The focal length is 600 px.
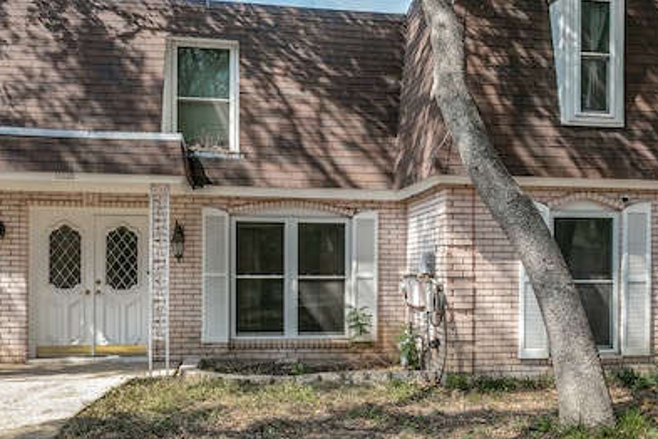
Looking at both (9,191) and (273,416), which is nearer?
(273,416)

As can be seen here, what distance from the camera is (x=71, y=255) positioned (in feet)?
29.8

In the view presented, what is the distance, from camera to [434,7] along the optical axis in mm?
6561

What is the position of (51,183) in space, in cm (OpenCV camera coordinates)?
(-369, -48, 795)

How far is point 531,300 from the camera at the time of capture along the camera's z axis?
25.8 feet

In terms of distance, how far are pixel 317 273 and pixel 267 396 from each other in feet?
9.15

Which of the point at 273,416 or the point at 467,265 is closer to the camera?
the point at 273,416

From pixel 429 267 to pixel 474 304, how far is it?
2.50ft

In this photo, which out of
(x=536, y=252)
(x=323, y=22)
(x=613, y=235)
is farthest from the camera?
(x=323, y=22)

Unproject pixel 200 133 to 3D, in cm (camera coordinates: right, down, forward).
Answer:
(-201, -134, 939)

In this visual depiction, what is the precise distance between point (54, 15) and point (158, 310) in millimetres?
5060

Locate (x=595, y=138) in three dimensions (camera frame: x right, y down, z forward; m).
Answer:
(3.51, -1.07, 8.02)

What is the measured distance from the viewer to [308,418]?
607 centimetres

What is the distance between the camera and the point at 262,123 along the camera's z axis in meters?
9.29

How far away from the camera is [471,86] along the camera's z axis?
7849 millimetres

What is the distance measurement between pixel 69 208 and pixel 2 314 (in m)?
1.77

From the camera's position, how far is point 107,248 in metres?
9.18

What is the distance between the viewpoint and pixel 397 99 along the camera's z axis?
9799 millimetres

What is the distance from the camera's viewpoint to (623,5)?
832cm

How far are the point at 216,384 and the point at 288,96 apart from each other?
4612 mm

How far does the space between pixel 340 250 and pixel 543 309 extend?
413 centimetres

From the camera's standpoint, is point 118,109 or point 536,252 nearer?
point 536,252

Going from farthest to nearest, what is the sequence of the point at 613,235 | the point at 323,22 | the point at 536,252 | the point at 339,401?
the point at 323,22 > the point at 613,235 > the point at 339,401 > the point at 536,252
